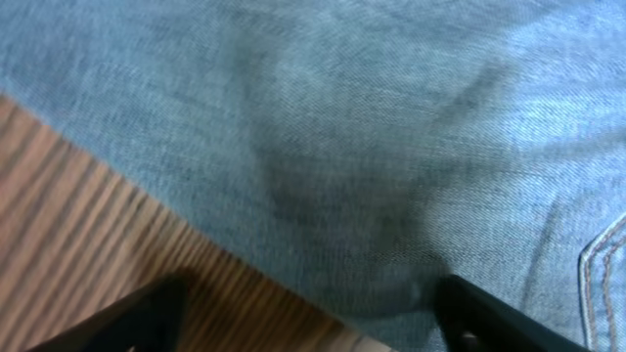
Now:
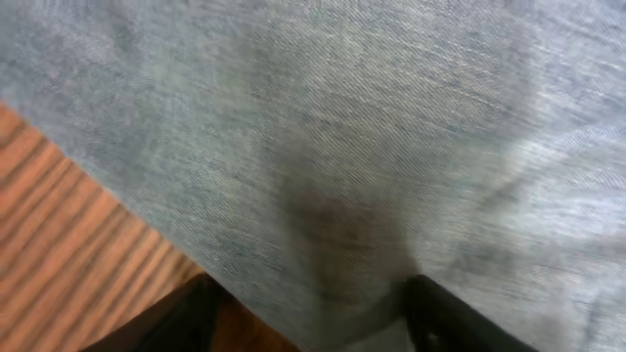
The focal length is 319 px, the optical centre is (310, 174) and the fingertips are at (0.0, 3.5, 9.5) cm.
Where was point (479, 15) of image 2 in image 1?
out of view
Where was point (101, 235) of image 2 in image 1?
[45, 171]
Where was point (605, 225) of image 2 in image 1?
[565, 126]
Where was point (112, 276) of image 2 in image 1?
[64, 211]
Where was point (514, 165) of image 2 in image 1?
[470, 67]
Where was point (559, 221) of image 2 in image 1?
[519, 126]
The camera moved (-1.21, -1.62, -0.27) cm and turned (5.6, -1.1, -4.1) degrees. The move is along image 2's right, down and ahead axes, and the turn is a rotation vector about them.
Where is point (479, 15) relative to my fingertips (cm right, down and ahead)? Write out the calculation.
In image 1: out of view, so can't triangulate
Estimated depth ~ 10.0 cm
Right of the camera ~ 5.4 cm
Down from the camera ~ -5.1 cm
Offset = (right, down, depth) - fingertips = (5.4, -5.1, 10.0) - (0.0, 3.5, 9.5) = (5.4, -8.6, 0.5) cm
Would closing now pinch that exact spot? no
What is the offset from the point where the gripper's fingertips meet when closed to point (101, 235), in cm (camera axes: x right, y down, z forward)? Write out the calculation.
In image 1: (45, 171)
Lens distortion: small
Without the rotation = (45, 171) rotated by (-5.6, 1.1, 4.1) degrees = (55, 184)
Disparity in y = 184 - 235 = -51 px
Pixels from centre = 184 - 174 = 10 px
Depth = (focal length * move down - pixels from centre * move ahead) / disparity = (319 * (-1.62) - 10 * (-0.27)) / (-51) = (-516.78 - (-2.7)) / (-51) = -514.08 / (-51) = 10.1 cm
Right of the camera = (x - centre x) * depth / focal length = (101 - 310) * 10.1 / 319 = -6.6 cm
Down from the camera = (y - centre y) * depth / focal length = (235 - 174) * 10.1 / 319 = 1.9 cm
Offset = (right, down, depth) - fingertips = (-6.6, 1.9, 10.1) - (0.0, 3.5, 9.5) = (-6.6, -1.6, 0.6) cm
Would closing now pinch that exact spot? no
